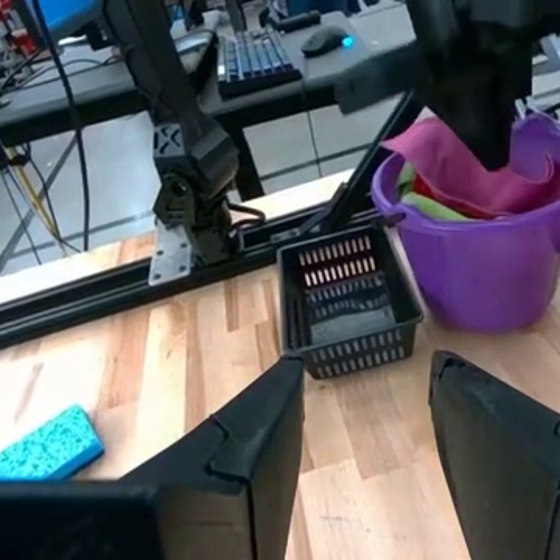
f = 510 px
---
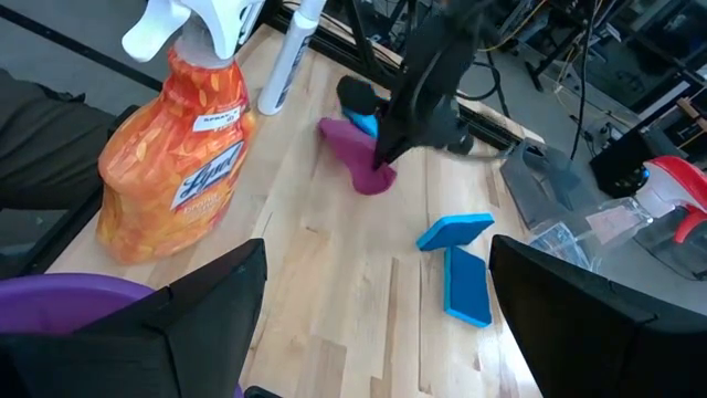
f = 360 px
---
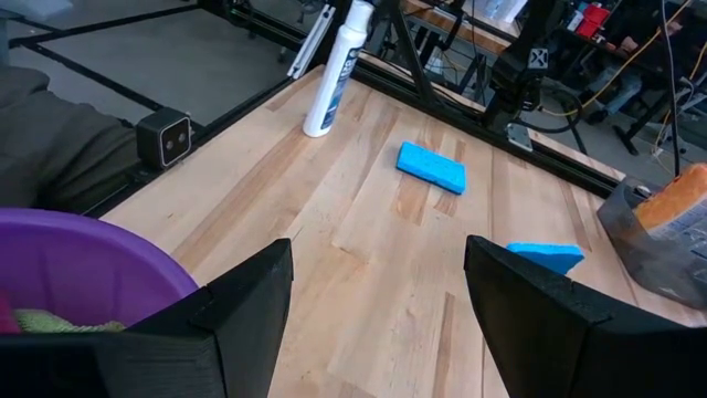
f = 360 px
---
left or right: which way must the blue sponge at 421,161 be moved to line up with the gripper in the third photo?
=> left
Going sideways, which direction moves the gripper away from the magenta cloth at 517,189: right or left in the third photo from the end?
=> left
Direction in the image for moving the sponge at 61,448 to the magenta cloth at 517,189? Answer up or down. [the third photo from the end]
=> up
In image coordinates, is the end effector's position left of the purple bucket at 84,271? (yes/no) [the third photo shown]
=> No
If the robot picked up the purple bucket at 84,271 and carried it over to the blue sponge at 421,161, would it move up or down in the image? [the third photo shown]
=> up
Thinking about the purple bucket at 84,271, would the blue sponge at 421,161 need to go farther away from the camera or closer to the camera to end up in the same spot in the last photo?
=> closer
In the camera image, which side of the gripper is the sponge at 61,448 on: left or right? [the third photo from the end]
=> left
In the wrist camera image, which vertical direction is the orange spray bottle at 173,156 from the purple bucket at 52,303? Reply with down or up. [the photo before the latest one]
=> up
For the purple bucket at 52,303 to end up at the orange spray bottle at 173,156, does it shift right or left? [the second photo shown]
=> right
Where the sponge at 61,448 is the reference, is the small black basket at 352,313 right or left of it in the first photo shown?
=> right
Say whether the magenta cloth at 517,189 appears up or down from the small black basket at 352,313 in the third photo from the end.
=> up
